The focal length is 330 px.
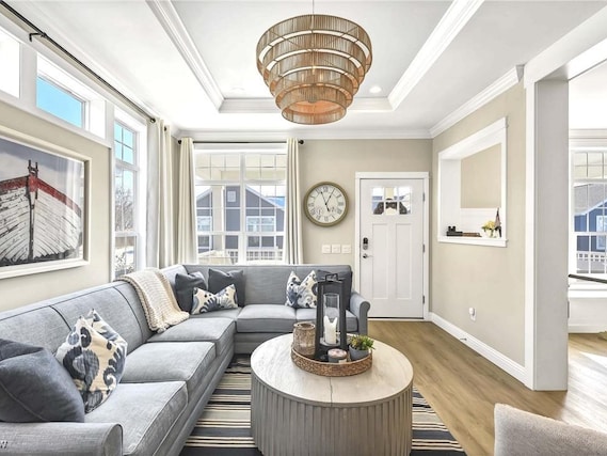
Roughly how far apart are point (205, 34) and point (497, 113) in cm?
276

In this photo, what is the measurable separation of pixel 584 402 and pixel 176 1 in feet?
13.4

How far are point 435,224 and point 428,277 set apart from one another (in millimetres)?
747

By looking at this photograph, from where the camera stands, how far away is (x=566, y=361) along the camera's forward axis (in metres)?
2.68

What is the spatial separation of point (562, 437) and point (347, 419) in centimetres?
100

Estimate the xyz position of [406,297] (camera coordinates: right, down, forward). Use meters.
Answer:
(1.46, 0.99, 4.75)

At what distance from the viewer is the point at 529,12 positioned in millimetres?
2137

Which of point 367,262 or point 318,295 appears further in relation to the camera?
point 367,262

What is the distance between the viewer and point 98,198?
107 inches

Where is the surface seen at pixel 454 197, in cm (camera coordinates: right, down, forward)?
(203, -41, 452)

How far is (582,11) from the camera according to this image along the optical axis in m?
2.14

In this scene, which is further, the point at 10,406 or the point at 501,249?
the point at 501,249

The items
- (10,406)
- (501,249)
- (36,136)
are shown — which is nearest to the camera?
(10,406)

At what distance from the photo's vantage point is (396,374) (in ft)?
6.10

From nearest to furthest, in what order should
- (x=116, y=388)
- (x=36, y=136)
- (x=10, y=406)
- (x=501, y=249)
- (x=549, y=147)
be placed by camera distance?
(x=10, y=406), (x=116, y=388), (x=36, y=136), (x=549, y=147), (x=501, y=249)

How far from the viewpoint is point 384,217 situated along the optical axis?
474 centimetres

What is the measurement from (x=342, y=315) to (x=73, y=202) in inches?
83.8

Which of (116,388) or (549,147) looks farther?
(549,147)

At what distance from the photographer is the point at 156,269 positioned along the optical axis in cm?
309

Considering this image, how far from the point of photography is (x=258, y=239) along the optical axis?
4795 millimetres

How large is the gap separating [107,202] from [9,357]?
187 centimetres

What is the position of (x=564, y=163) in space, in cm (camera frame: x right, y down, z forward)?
(204, -50, 267)

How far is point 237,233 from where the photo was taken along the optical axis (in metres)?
4.75
